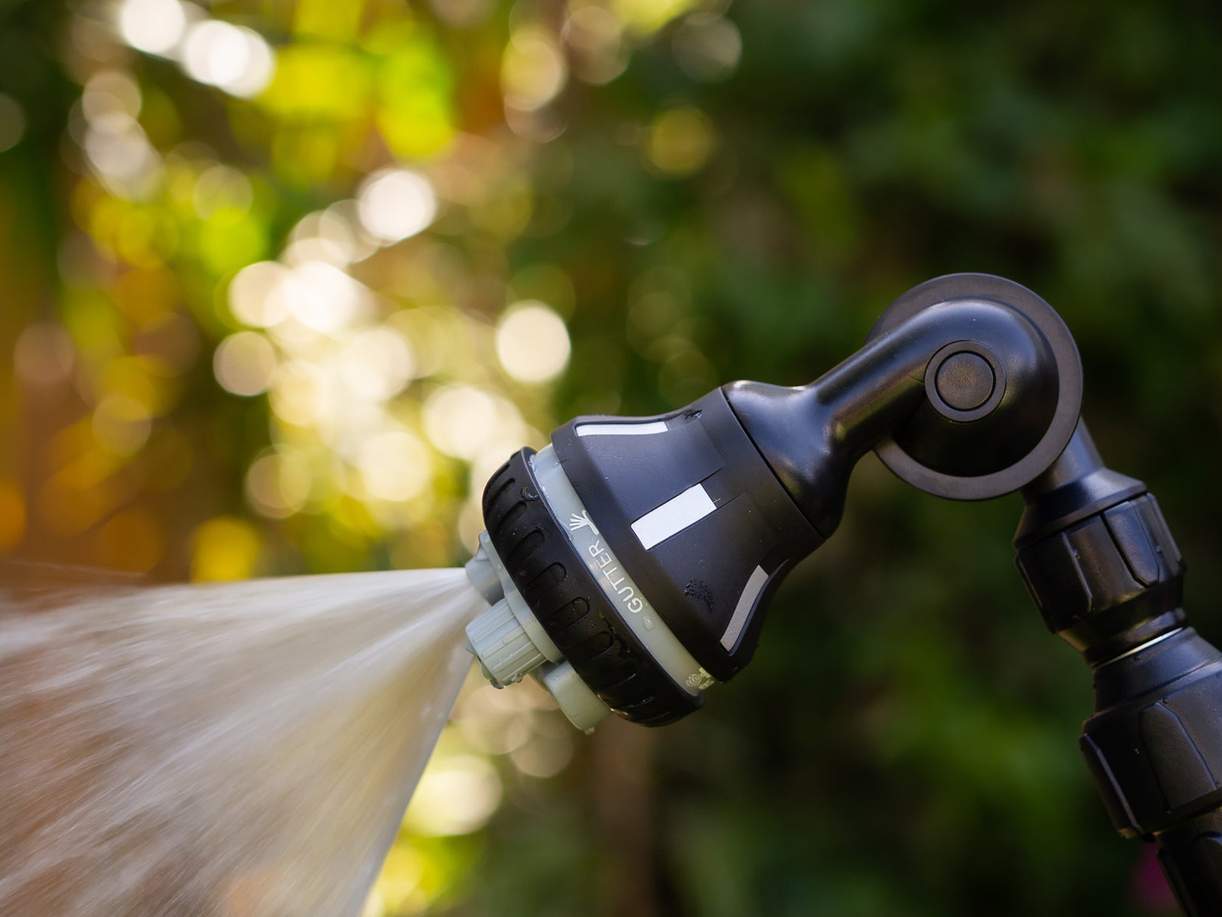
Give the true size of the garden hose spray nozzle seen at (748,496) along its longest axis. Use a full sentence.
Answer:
A ruler laid along the garden hose spray nozzle seen at (748,496) would read about 14.9 cm.
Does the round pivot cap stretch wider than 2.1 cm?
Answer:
Yes.
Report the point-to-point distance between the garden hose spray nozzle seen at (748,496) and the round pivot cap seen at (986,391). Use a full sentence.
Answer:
The straight-line distance between the garden hose spray nozzle seen at (748,496) and the round pivot cap seen at (986,391) is 5.7 cm.
